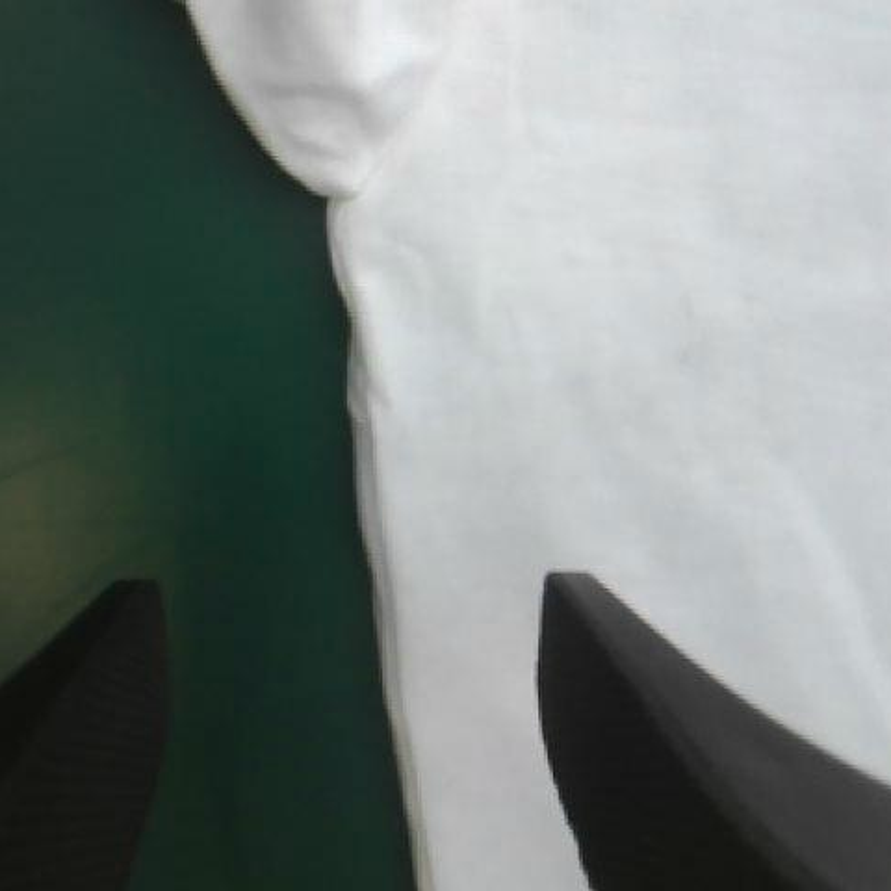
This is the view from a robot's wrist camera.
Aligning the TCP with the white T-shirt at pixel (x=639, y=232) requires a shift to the right.
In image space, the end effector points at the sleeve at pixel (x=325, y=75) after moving up.
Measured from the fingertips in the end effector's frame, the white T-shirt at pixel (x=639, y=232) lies 1.9 inches right, 1.7 inches up and 2.2 inches forward.
